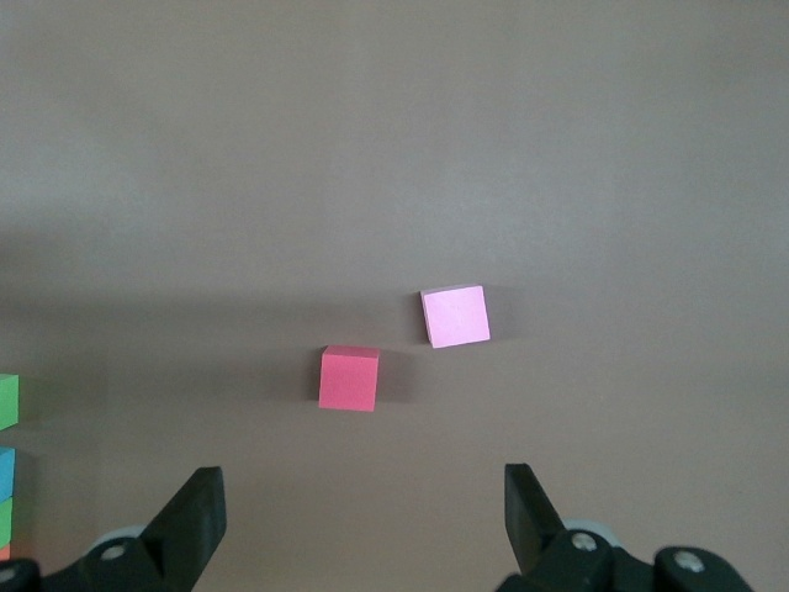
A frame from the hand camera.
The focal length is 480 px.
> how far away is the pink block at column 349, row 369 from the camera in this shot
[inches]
About 20.2 in
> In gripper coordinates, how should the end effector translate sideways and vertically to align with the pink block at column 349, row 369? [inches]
Left: 1.5 in, then down: 2.2 in
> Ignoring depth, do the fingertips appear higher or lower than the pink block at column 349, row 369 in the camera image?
Lower
